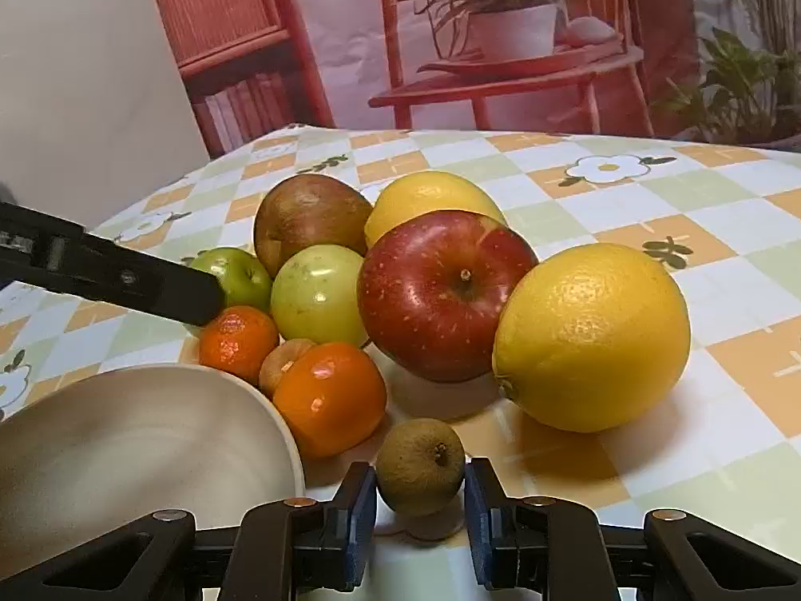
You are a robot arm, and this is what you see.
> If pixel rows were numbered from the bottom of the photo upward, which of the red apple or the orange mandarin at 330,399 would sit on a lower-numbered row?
The orange mandarin.
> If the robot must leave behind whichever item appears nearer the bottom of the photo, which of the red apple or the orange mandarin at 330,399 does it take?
The red apple.
